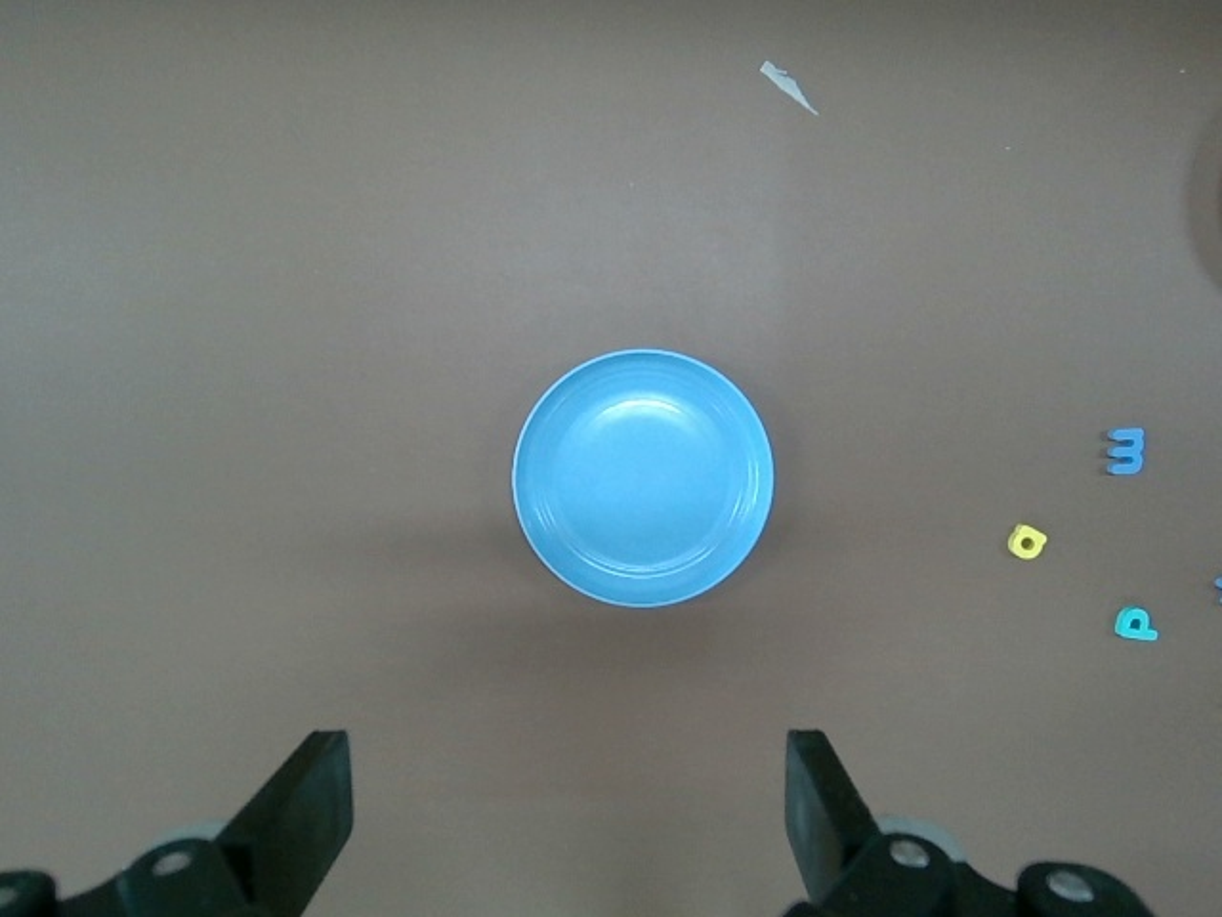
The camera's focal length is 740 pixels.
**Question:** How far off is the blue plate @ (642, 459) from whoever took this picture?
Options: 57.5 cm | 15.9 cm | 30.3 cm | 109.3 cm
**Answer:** 57.5 cm

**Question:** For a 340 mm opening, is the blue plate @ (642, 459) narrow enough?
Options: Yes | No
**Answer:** Yes

